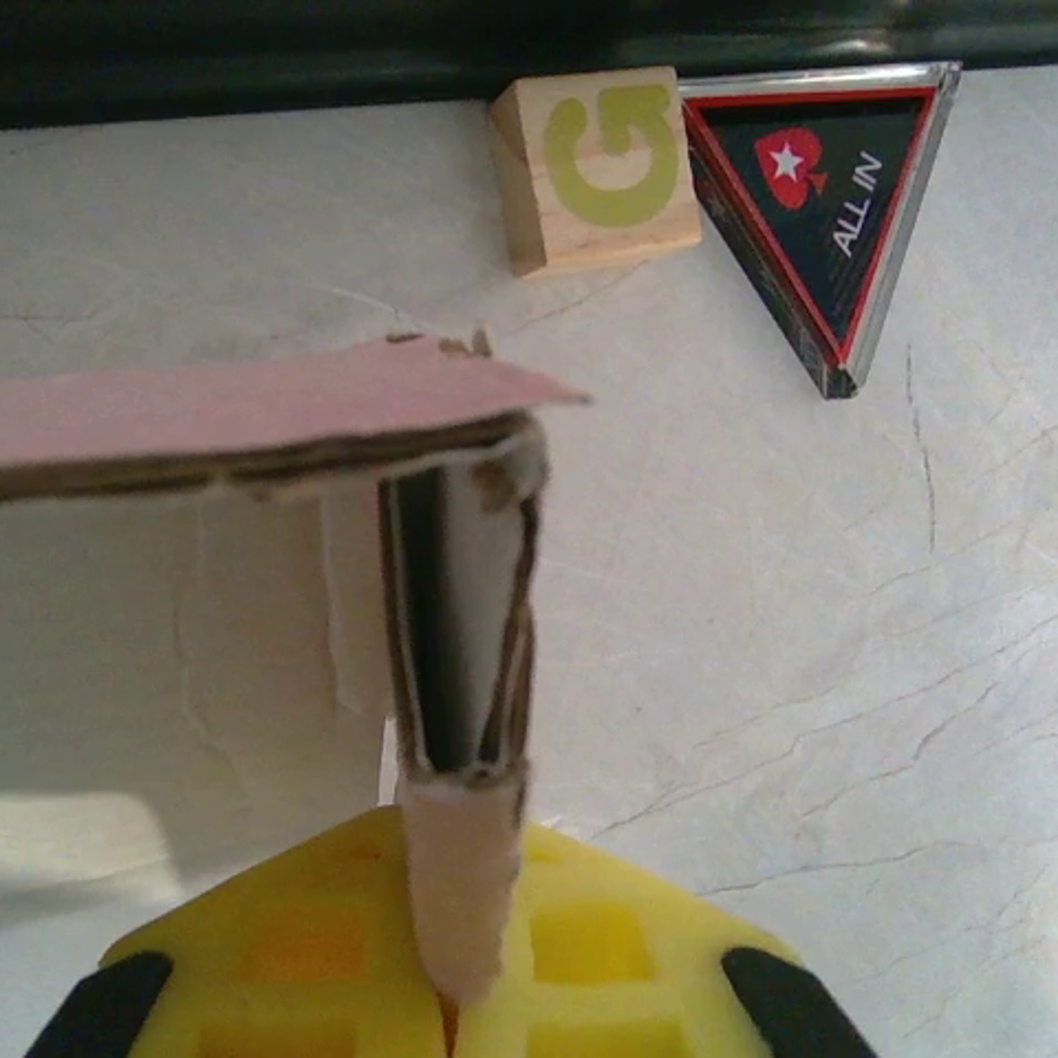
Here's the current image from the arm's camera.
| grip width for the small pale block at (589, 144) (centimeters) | 3 |
